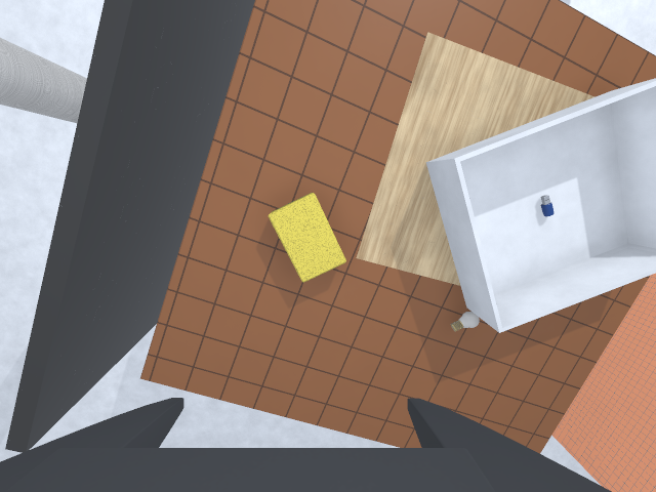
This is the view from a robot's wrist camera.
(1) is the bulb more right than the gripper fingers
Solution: yes
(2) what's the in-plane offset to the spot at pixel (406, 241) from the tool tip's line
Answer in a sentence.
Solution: The lateral and vertical move bringing the gripper in line with the spot at pixel (406, 241) is 132 mm to the right and 54 mm up.
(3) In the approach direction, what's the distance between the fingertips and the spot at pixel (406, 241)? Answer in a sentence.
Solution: Projected onto the approach axis, the distance from the fingertips to the spot at pixel (406, 241) comes to 327 mm.
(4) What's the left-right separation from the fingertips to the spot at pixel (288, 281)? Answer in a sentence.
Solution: The left-right offset of the spot at pixel (288, 281) with respect to the end effector is 42 mm to the left.
